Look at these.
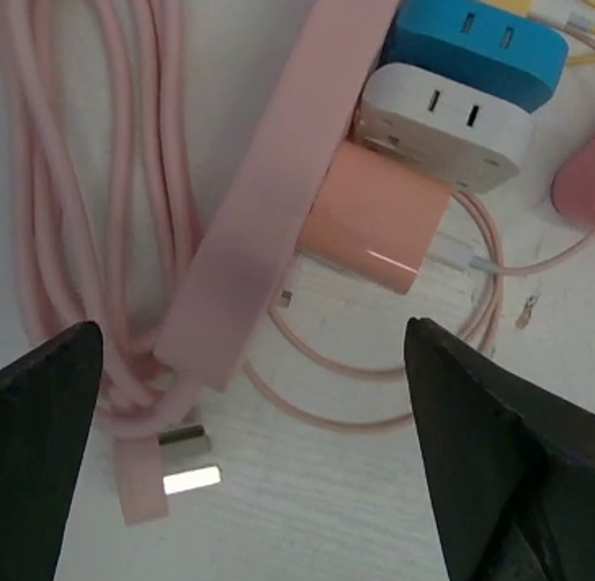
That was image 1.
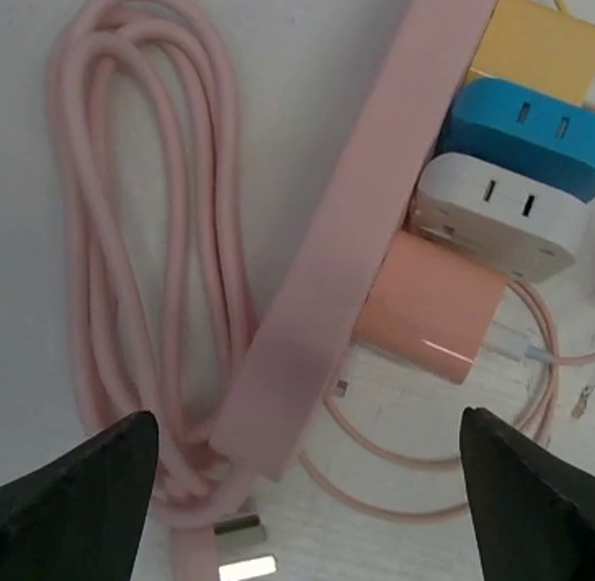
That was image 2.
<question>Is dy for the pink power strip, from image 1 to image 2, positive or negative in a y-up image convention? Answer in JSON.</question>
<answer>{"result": "negative"}</answer>
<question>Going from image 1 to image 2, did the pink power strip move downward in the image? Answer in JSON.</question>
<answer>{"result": "yes"}</answer>
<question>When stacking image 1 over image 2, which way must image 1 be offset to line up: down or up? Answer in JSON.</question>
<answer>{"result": "down"}</answer>
